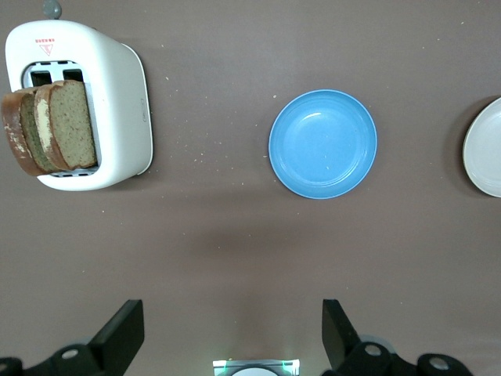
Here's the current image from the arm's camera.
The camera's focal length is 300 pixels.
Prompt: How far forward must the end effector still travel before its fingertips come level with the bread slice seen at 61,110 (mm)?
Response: 201 millimetres.

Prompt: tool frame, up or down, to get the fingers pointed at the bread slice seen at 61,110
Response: Up.

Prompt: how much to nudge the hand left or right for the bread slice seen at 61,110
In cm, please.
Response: Left by 21.5 centimetres.

